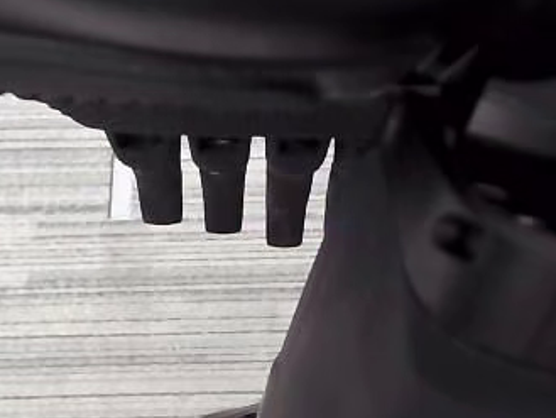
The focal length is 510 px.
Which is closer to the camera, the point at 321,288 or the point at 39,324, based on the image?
the point at 321,288

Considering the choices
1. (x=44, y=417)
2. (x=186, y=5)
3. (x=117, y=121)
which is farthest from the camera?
(x=44, y=417)

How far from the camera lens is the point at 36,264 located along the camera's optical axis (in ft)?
1.73

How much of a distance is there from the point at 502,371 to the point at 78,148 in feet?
1.86

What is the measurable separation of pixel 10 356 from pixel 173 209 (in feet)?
1.47

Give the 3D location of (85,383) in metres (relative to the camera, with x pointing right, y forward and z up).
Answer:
(-0.193, 0.501, -0.174)

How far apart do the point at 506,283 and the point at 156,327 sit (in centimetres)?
49.8

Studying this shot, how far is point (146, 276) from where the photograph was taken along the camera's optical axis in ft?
1.73

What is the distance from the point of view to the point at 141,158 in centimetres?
13.0

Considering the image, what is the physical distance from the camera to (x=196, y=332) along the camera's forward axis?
0.52 metres

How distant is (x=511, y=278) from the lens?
0.06 metres

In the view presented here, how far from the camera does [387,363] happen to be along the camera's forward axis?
0.234 feet

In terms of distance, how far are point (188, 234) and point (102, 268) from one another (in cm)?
9.6

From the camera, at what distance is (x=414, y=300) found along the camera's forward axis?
65 mm

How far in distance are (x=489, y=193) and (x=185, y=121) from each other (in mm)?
45

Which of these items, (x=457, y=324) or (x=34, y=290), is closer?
(x=457, y=324)

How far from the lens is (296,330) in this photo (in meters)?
0.11

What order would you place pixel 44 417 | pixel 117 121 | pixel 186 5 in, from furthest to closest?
pixel 44 417 → pixel 117 121 → pixel 186 5

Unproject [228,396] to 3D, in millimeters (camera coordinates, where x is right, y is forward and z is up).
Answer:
(-49, 507, -189)

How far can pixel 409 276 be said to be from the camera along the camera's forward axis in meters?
0.07

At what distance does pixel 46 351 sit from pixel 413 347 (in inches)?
20.56

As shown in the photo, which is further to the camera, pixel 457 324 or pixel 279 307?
pixel 279 307

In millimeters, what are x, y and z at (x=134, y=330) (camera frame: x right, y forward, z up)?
(-147, 516, -125)
